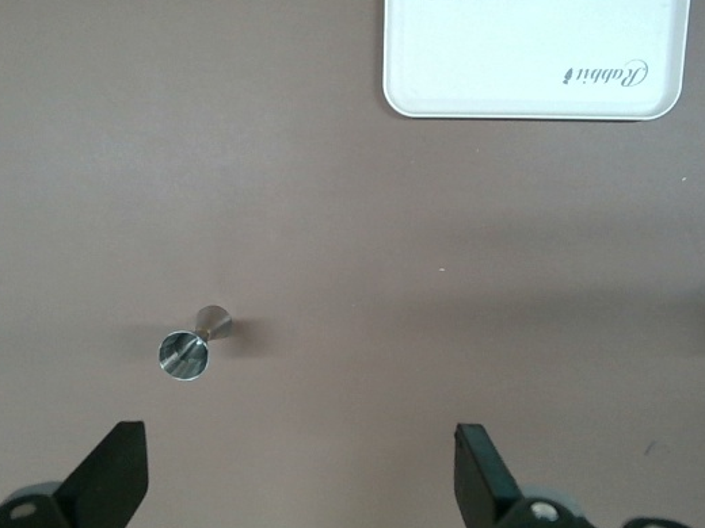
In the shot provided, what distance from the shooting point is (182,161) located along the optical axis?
0.565 m

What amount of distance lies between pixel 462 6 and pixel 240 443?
54.3 centimetres

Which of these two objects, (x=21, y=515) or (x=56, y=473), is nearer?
(x=21, y=515)

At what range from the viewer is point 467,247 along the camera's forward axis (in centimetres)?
58.1

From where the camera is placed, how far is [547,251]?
0.582m

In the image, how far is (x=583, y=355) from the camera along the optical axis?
23.65 inches

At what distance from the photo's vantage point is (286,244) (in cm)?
58.0

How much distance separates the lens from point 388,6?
54.0cm

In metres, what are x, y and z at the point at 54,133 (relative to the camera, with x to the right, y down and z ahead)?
(-0.326, -0.143, 0.558)

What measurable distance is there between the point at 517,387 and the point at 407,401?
0.412 feet

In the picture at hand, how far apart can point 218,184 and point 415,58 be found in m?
0.248

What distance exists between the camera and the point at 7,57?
545mm

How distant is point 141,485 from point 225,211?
0.443 meters

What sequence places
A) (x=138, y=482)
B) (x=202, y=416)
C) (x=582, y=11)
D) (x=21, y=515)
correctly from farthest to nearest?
(x=202, y=416), (x=582, y=11), (x=138, y=482), (x=21, y=515)

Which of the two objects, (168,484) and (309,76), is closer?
(309,76)

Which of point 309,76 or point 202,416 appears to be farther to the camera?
point 202,416

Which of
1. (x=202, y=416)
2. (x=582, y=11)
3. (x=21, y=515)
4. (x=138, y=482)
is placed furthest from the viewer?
(x=202, y=416)

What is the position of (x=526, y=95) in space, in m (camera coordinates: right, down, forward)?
(0.183, -0.178, 0.554)

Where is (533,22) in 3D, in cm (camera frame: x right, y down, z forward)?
(18.7, -25.1, 54.4)

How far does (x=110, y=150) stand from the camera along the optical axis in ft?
1.844

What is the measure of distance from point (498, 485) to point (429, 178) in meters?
0.475

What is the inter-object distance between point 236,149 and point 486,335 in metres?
0.344

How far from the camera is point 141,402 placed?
1.991ft
